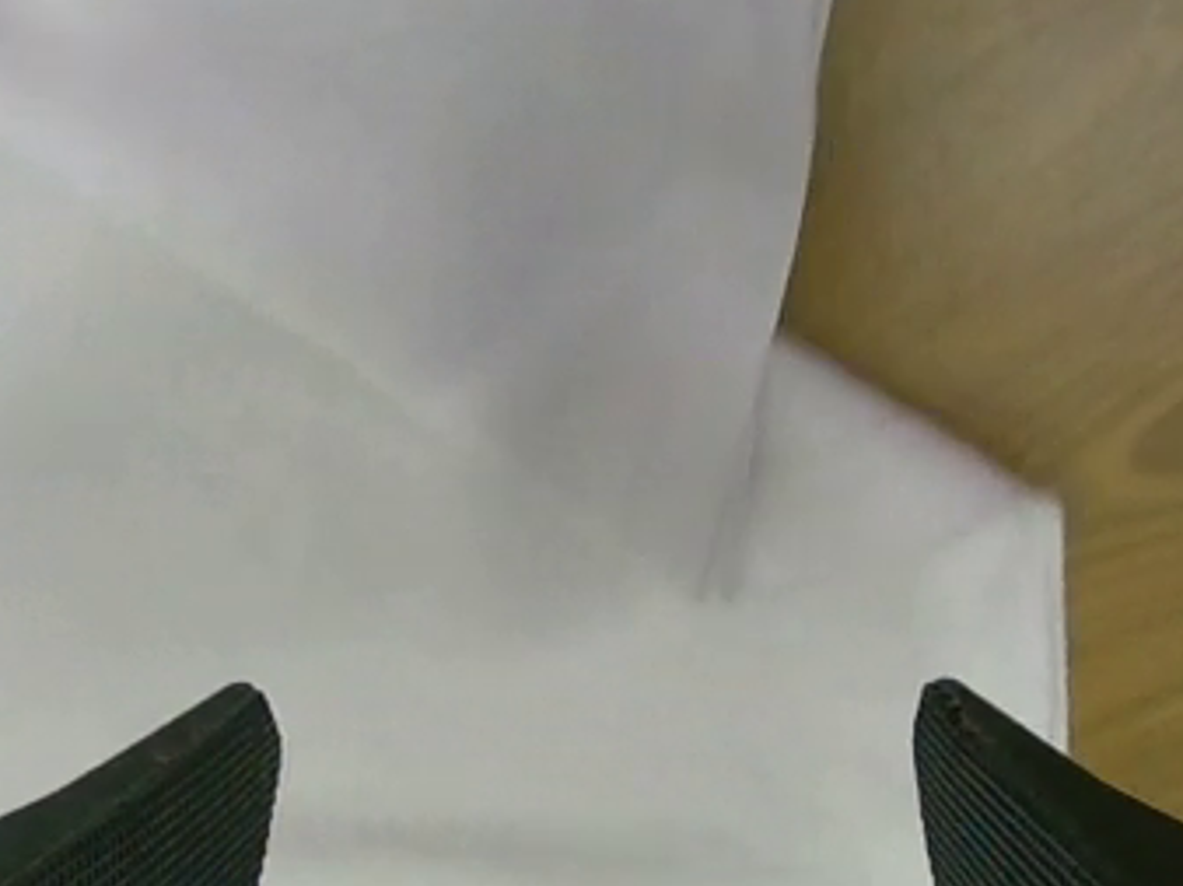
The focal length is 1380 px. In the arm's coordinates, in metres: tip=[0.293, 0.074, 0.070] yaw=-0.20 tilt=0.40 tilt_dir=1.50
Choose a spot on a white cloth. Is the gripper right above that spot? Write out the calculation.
White cloth: at (117, 267)
Where the gripper would land: (620, 496)
Error right in the picture ≈ -0.067 m
Error up in the picture ≈ 0.034 m
Picture right, in the arm's axes = (cos(yaw), sin(yaw)) = (cos(-0.20), sin(-0.20)) = (0.980, -0.199)
Picture up, in the arm's axes = (-sin(yaw), cos(yaw)) = (0.199, 0.980)
Move = error right × picture right + error up × picture up = -0.067 × (0.980, -0.199) + 0.034 × (0.199, 0.980) = (-0.059, 0.047) m
New position = tip + move = (0.293, 0.074) + (-0.059, 0.047) = (0.234, 0.121) m
Length of the move = √((-0.059)² + 0.047²) = 0.075 m
Lined up (within 0.02 m)? 0.075 ≥ 0.02, so no
